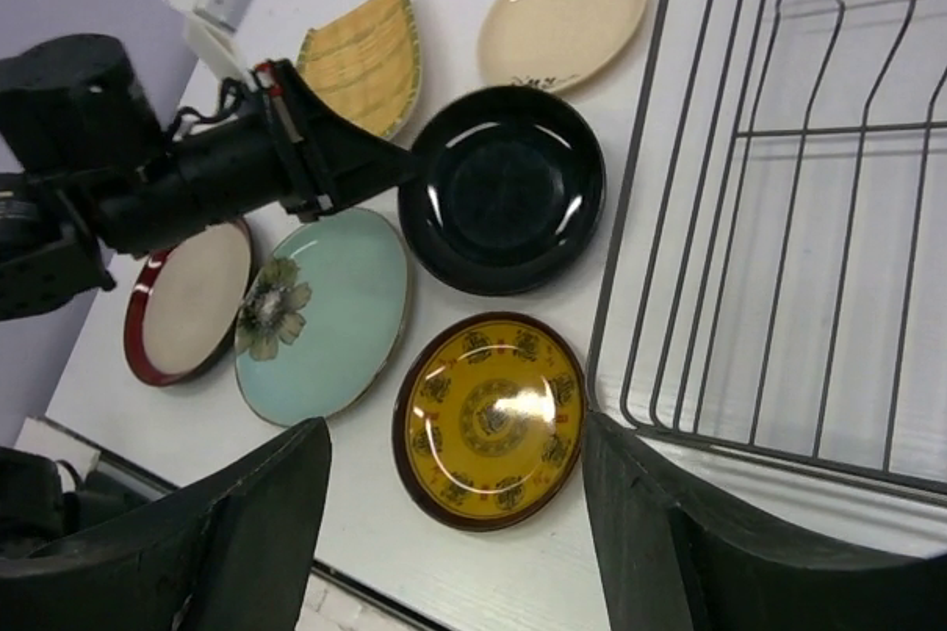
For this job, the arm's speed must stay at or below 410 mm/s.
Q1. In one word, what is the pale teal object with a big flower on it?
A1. plate

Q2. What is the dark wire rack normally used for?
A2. holding and drying dishes

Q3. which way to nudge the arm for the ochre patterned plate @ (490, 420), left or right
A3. Right.

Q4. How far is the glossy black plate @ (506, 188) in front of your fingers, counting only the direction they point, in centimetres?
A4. About 29.0 cm.

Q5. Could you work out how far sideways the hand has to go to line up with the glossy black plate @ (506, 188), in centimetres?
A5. Right 2.8 cm.

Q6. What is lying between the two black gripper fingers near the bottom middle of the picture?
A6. It is a round amber plate with dark patterns and a brown rim.

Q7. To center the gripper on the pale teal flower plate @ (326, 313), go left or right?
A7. Left.

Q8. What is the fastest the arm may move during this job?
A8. 410 mm/s

